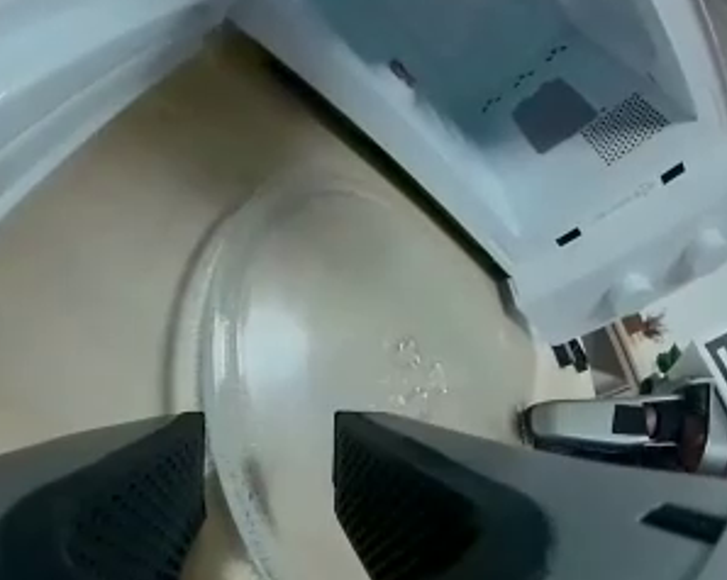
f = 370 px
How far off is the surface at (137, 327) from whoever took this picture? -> 105 millimetres
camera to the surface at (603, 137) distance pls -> 300 millimetres
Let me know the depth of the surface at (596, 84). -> 331 millimetres
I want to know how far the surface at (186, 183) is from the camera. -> 142 millimetres
